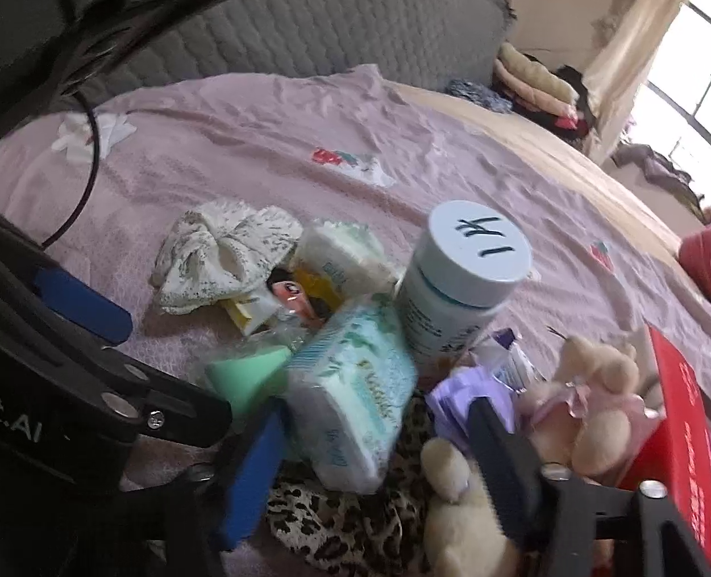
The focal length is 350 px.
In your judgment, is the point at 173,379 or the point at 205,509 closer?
the point at 205,509

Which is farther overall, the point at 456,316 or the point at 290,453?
the point at 456,316

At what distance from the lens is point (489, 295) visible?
130 millimetres

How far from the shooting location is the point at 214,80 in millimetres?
430

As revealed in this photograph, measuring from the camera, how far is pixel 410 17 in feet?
2.686

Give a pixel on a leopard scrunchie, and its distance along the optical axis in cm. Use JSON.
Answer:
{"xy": [353, 525], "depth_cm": 10.9}

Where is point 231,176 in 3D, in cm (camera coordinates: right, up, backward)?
(-10.8, 9.7, -28.1)

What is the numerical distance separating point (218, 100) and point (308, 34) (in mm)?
375

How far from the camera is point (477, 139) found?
2.036 ft

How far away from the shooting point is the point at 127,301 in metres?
0.168

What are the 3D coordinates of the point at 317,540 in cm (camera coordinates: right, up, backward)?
(-1.5, -8.7, -9.8)

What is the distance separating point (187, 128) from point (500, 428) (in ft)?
1.298

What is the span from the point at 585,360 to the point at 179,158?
0.352 m

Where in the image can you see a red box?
[689, 434]

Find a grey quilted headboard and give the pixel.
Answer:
[331,8]

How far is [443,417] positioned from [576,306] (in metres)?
0.275

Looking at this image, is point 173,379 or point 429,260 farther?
point 429,260

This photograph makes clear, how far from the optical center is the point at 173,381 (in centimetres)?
8.9

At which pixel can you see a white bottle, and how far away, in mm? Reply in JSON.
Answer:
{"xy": [461, 280], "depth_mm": 131}

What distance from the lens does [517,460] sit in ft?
0.242

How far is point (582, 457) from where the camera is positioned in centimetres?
9.7
